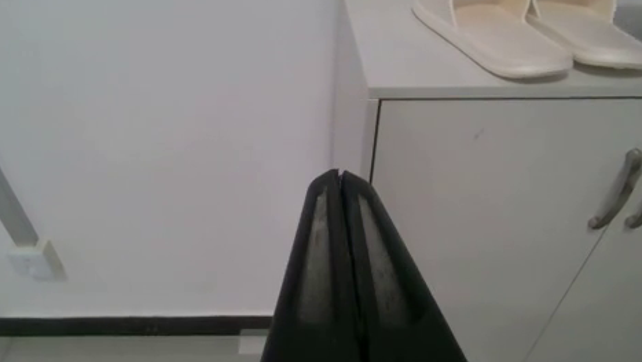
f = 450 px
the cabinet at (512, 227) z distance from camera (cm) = 49.1
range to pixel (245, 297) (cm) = 100.8
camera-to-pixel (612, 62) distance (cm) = 39.3
